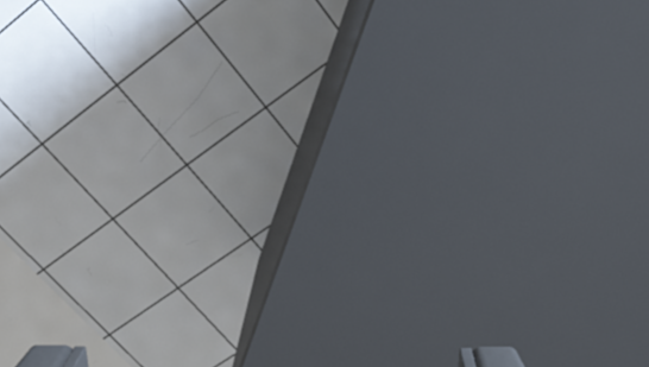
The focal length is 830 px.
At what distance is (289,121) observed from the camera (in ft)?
0.94

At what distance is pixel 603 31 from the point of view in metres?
0.17

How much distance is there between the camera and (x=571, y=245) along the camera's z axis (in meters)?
0.19

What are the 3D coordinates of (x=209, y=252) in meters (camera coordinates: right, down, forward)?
(-0.042, 0.026, 0.307)

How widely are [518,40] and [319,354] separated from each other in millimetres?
90

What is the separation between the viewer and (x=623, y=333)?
200 millimetres

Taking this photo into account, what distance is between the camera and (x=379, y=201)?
0.621 feet

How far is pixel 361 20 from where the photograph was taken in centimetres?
17.7

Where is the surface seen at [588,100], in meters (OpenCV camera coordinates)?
(0.057, -0.018, 0.178)

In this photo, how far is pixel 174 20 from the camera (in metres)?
0.27

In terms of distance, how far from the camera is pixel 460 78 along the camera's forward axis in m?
0.18

